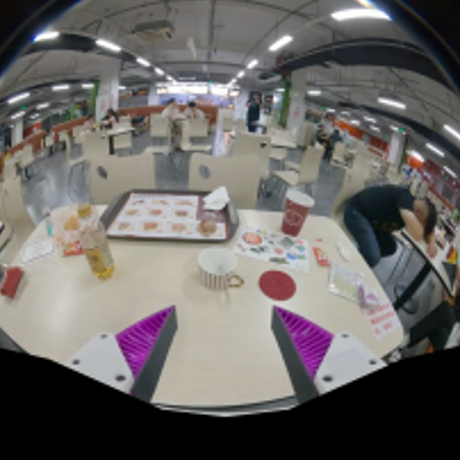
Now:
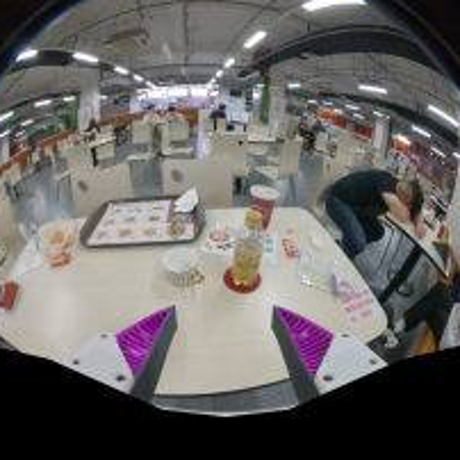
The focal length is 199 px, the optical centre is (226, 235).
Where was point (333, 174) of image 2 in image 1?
[353, 185]
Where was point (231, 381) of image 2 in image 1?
[268, 390]
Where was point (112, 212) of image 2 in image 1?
[135, 203]
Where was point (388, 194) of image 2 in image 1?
[405, 211]
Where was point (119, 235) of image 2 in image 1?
[143, 228]
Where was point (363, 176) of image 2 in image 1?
[383, 190]
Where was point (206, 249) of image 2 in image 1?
[239, 251]
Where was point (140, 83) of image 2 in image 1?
[160, 76]
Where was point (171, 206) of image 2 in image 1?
[200, 202]
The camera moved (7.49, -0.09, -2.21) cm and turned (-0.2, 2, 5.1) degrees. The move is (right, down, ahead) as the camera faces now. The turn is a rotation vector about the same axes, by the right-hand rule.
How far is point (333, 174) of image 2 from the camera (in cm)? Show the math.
Same point in image 1: (353, 185)
Lens distortion: too large to triangulate
Depth by eye ≈ 133.7 cm
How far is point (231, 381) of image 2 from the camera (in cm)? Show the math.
Same point in image 1: (268, 390)
Lens distortion: too large to triangulate
Depth by eye ≈ 27.0 cm
